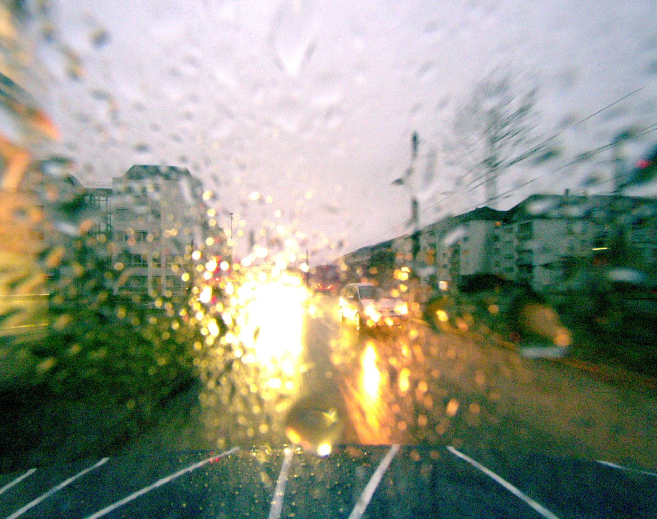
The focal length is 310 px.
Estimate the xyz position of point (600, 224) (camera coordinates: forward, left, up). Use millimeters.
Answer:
(67309, -51192, 6067)

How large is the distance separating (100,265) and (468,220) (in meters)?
69.1

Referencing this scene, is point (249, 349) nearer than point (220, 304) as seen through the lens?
Yes

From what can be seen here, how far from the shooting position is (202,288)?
51.3m

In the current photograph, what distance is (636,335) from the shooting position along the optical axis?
385 inches

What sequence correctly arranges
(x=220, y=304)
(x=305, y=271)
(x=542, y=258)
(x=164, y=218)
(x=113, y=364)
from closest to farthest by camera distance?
1. (x=113, y=364)
2. (x=220, y=304)
3. (x=164, y=218)
4. (x=305, y=271)
5. (x=542, y=258)

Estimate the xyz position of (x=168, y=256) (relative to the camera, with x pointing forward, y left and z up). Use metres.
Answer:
(47.14, 25.87, 0.51)

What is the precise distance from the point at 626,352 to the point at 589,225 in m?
73.2

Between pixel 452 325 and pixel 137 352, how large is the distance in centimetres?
995

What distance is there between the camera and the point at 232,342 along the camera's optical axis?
8.79m

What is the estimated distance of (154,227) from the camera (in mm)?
47264

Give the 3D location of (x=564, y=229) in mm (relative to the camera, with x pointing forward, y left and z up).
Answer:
(64710, -43320, 5046)

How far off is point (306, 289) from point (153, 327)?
45795 mm

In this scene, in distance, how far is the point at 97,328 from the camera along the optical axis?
386 inches

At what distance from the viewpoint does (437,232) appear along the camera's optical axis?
8196cm

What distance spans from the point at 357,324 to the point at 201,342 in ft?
18.2

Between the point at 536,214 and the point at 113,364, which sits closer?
the point at 113,364

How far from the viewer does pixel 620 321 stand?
1376 centimetres

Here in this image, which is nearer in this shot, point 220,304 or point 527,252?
point 220,304

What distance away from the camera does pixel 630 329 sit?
11055 mm

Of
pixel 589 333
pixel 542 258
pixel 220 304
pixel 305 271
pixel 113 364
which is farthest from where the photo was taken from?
pixel 542 258

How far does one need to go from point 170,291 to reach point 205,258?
30.1ft

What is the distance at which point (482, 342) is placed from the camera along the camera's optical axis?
8.28m
